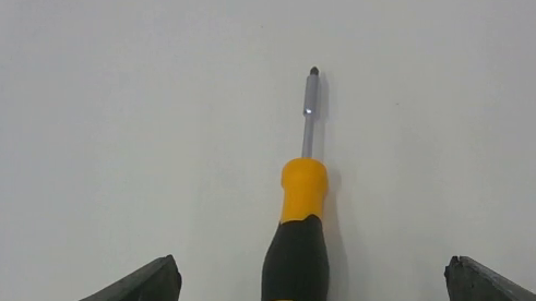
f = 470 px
Relative to the gripper, how far over to the left or right is the screwdriver at column 297, row 266 in millimeters?
left 8

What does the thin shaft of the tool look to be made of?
Shiny metal, probably steel

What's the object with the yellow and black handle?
A screwdriver

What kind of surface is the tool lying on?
It's lying on a plain, smooth, light grey or off-white surface.

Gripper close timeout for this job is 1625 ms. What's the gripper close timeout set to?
The gripper close timeout is 1625 ms.

